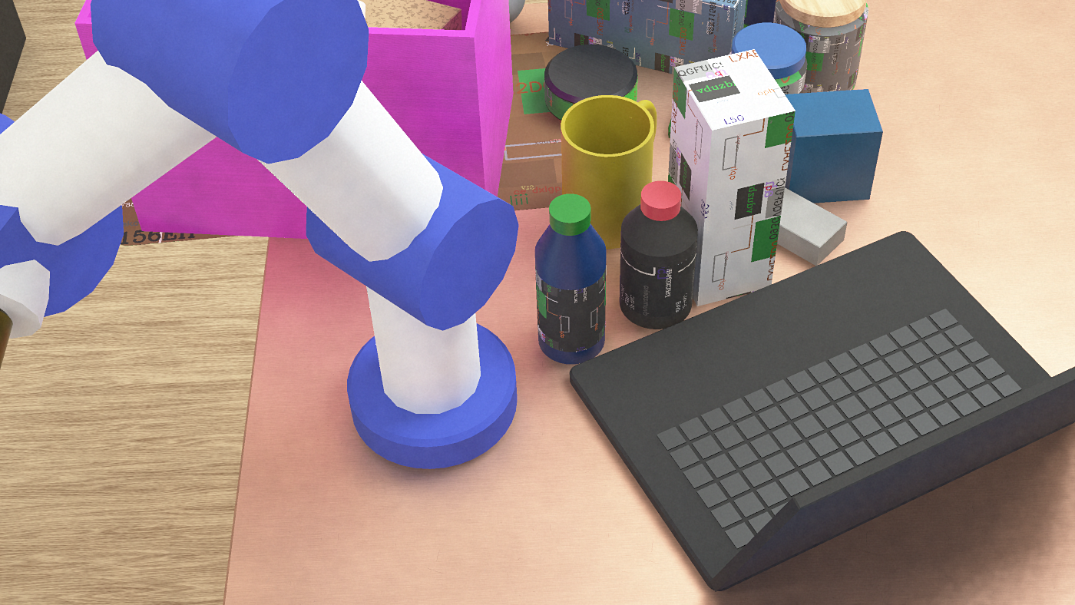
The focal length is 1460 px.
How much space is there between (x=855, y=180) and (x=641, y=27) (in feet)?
0.84

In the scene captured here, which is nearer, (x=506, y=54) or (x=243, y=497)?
(x=243, y=497)

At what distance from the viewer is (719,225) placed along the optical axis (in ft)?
3.64

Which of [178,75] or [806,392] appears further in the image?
[806,392]

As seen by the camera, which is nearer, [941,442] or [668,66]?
[941,442]

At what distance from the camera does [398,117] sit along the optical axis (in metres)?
1.13

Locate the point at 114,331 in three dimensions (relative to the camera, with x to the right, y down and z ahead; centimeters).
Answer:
(-60.8, 4.1, 209.2)

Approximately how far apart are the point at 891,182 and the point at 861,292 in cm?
14.8

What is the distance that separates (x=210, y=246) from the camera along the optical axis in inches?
86.70

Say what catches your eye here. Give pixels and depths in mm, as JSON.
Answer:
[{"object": "block", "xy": [833, 146], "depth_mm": 1202}, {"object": "bottle", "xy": [570, 283], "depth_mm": 1068}]

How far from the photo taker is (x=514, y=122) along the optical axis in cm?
133.1

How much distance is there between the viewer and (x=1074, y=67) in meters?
1.36

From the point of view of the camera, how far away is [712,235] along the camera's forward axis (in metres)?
1.12

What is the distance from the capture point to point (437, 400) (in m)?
1.05

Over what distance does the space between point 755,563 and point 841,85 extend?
538mm

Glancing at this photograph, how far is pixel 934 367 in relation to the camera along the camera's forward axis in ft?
3.64

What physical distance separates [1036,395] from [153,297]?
153.7 cm

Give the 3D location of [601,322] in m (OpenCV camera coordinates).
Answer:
(0.049, 0.015, 1.121)
